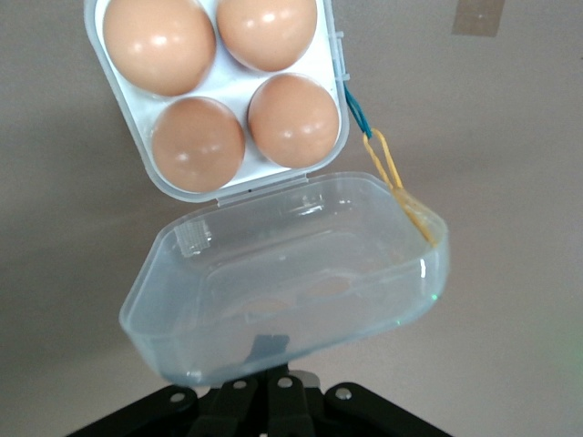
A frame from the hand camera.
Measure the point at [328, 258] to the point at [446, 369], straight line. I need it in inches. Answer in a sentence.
The real-world distance between the point at [328, 258] and the point at [446, 369] is approximately 8.4 inches.
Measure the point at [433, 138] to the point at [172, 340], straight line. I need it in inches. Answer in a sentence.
The real-world distance between the point at [433, 138] and the point at [172, 340] is approximately 7.8 inches.
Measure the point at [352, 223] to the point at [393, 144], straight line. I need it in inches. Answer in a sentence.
The real-world distance between the point at [352, 223] and the point at [393, 144] is approximately 2.3 inches.
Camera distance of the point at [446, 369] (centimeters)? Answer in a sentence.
The point at [446, 369] has a depth from the camera of 33.1 centimeters.
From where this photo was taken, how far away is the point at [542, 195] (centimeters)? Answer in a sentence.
Relative to the camera, the point at [542, 195] sits at a depth of 26.8 centimeters.
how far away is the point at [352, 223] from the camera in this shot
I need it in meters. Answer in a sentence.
The point at [352, 223] sits 0.211 meters from the camera.
